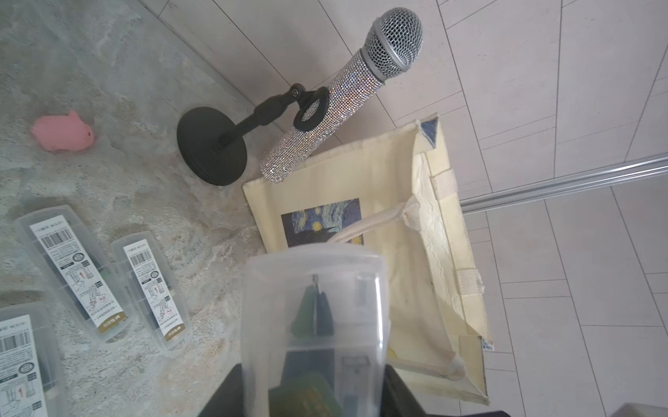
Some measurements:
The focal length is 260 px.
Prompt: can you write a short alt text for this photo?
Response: a sparkly microphone, a cream bag and clear plastic containers on a grey surface, seen from a gripper camera.

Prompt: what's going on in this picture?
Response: a clear plastic container is held up close to the camera over a grey stone-look surface with a sparkly microphone on a stand, a cream tote bag, a small pink pig-like figure and some labelled clear containers.

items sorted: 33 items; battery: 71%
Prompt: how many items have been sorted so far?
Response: 33 items have been sorted.

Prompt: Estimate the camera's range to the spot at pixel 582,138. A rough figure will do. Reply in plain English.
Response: Close to 58 cm.

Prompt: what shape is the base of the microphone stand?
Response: it's round, like a flat disc.

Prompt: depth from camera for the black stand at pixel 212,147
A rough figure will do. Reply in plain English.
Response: Roughly 38 cm.

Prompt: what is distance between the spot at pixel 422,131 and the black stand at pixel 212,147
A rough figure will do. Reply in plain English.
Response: approx 29 cm

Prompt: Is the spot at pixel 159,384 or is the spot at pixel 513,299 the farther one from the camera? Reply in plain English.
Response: The spot at pixel 513,299 is the more distant one.

